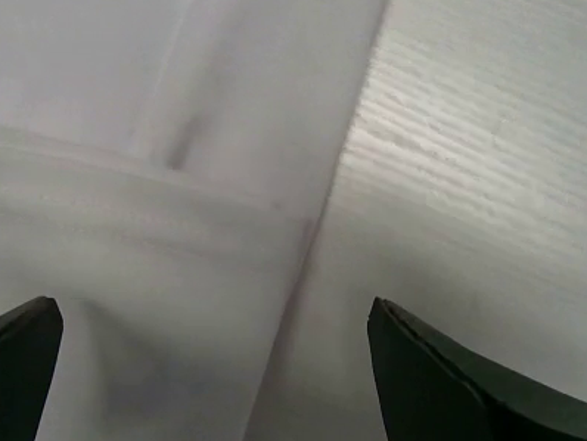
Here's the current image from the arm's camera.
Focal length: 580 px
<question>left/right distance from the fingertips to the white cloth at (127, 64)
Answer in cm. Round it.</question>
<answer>left by 3</answer>
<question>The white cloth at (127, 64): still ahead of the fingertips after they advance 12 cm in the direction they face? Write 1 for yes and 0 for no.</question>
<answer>0</answer>
